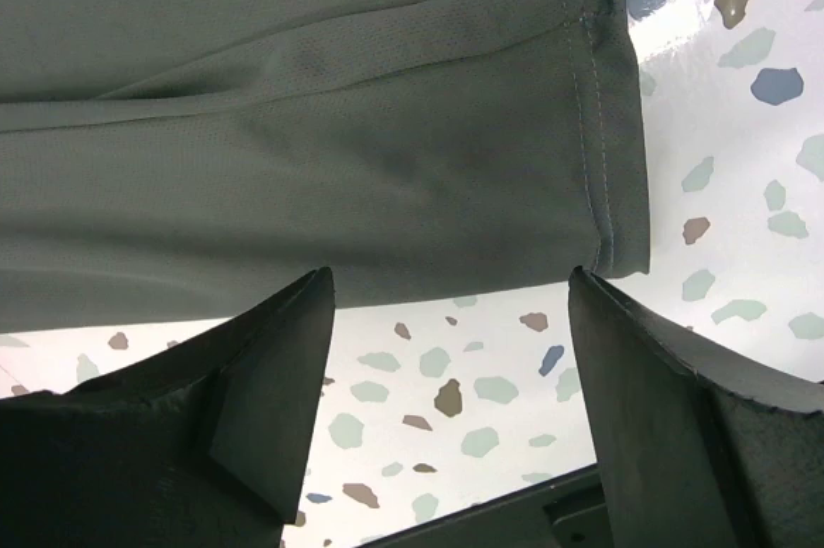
### gripper has to go left to reach the grey cloth at (266,75)?
a) No b) Yes
b)

### The grey cloth at (266,75) — how far ahead of the fingertips along the approach axis?
a) 6.2cm b) 18.5cm c) 10.7cm d) 31.9cm
a)

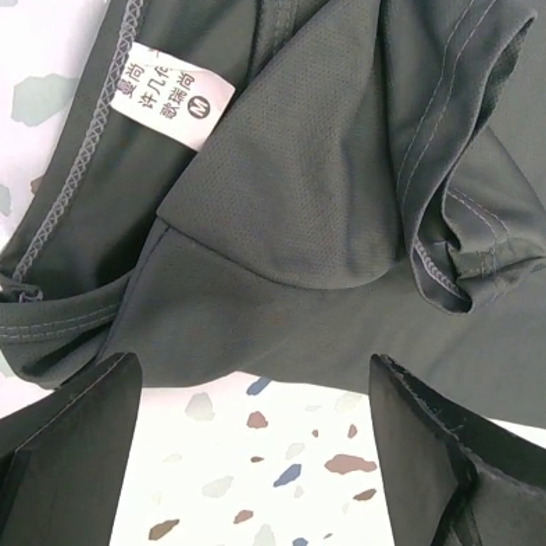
### gripper has to go left to reach the grey fabric at (377,118)?
a) Yes b) No
b)

### The grey fabric at (377,118) — how far ahead of the fingertips along the approach axis?
a) 8.4cm b) 20.4cm c) 5.4cm d) 13.1cm
a)

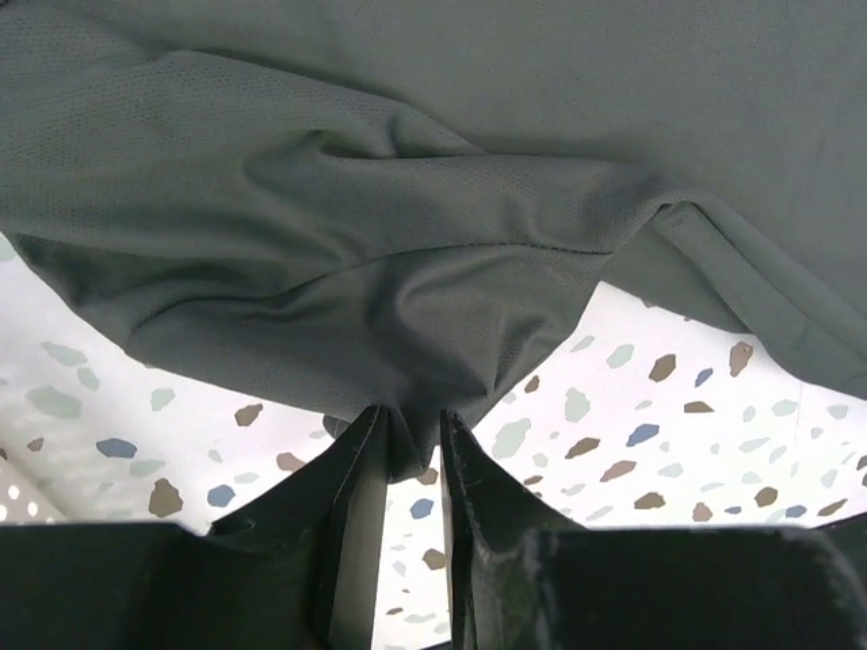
### gripper has to go left to reach the grey fabric at (329,206)?
a) No b) Yes
b)

### The grey fabric at (329,206) — how far ahead of the fingertips along the approach axis?
a) 7.5cm b) 21.8cm c) 12.8cm
a)

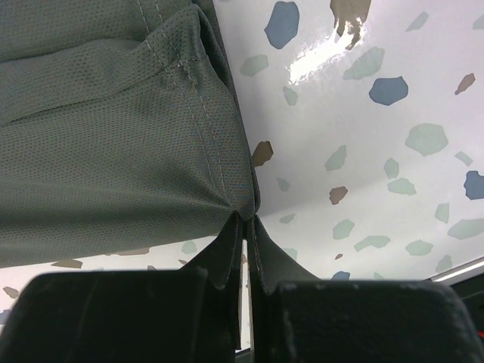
### gripper has to go left to reach the grey cloth at (125,155)?
a) No b) Yes
b)

### The grey cloth at (125,155) — how far ahead of the fingertips along the approach axis?
a) 1.5cm b) 3.0cm
a)

